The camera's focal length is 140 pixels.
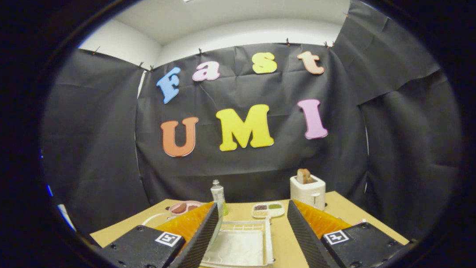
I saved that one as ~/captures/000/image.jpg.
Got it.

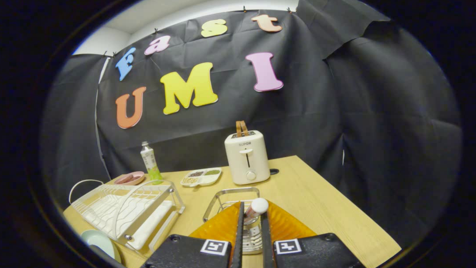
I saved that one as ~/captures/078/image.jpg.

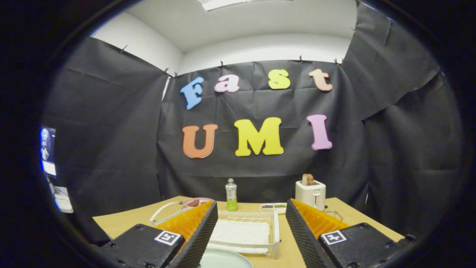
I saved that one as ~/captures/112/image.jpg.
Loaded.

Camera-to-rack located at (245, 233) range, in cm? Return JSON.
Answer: {"answer_cm": 38.0}
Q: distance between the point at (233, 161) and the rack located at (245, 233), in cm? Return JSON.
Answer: {"answer_cm": 65.1}
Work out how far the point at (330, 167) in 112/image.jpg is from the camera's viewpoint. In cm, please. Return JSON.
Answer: {"answer_cm": 83.9}
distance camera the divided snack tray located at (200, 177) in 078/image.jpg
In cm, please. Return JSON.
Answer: {"answer_cm": 52.9}
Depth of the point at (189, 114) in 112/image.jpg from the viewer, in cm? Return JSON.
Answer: {"answer_cm": 119.5}
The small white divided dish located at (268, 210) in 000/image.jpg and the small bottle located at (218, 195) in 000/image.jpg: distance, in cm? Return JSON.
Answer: {"answer_cm": 25.4}
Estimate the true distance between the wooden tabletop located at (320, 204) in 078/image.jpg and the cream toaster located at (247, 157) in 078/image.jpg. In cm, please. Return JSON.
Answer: {"answer_cm": 24.2}
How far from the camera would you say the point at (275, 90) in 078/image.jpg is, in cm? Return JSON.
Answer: {"answer_cm": 72.6}
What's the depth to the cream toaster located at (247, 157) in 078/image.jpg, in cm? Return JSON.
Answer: {"answer_cm": 39.6}
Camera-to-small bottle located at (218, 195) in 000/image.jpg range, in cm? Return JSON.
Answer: {"answer_cm": 61.5}
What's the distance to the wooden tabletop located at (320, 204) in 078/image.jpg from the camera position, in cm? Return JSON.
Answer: {"answer_cm": 23.3}
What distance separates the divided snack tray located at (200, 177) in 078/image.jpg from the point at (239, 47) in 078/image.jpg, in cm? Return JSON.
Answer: {"answer_cm": 85.7}
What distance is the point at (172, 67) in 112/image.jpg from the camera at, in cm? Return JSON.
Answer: {"answer_cm": 159.6}
